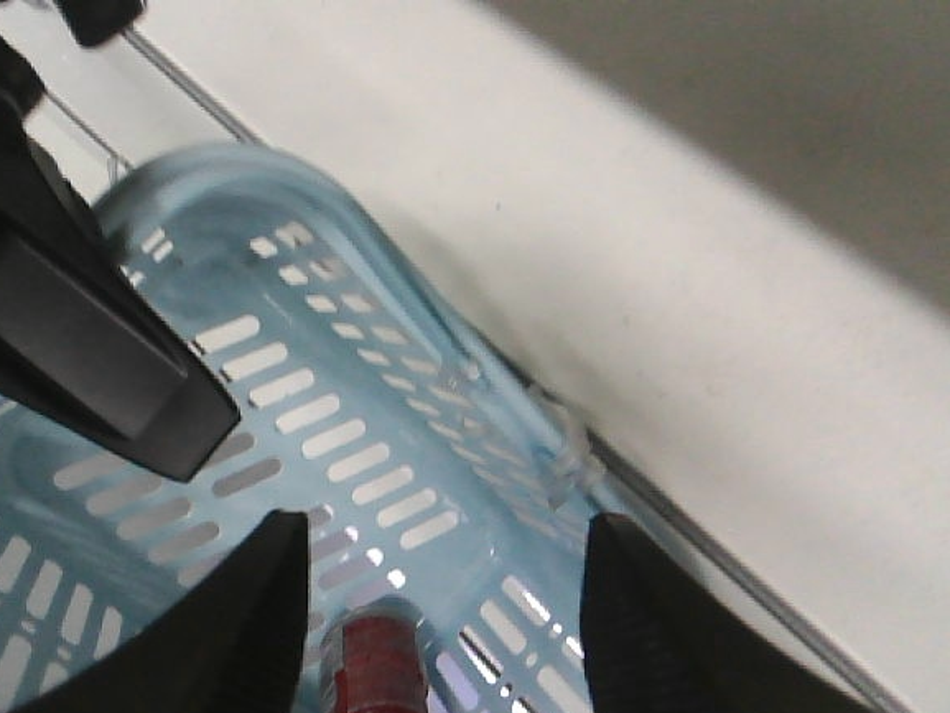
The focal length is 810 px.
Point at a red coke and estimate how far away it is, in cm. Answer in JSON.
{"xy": [377, 699], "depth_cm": 33.4}
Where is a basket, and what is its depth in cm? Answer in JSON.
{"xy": [336, 428], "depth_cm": 39.8}
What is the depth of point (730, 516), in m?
0.32
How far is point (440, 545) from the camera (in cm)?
39.7
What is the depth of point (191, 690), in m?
0.07
